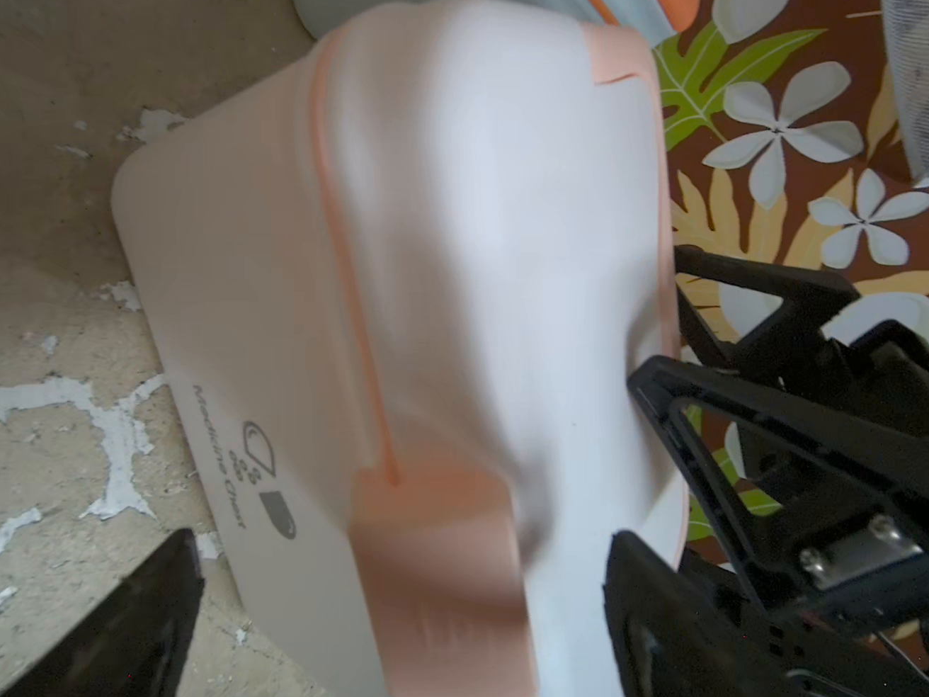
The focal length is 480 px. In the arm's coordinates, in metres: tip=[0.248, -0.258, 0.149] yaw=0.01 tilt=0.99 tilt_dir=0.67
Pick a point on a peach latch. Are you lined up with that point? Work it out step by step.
Peach latch: at (433, 578)
Where the gripper would land if it went straight down: (405, 560)
Error right in the picture ≈ 0.004 m
Error up in the picture ≈ -0.004 m
Picture right, in the arm's axes = (cos(yaw), sin(yaw)) = (cos(0.01), sin(0.01)) = (1.000, 0.010)
Picture up, in the arm's axes = (-sin(yaw), cos(yaw)) = (-0.010, 1.000)
Move = error right · picture right + error up · picture up = 0.004 · (1.000, 0.010) + (-0.004) · (-0.010, 1.000) = (0.004, -0.004) m
Goal = tip + move = (0.248, -0.258) + (0.004, -0.004) = (0.252, -0.262) m
Length of the move = √(0.004² + (-0.004)²) = 0.006 m
Lined up (within 0.02 m)? 0.006 < 0.02, so yes
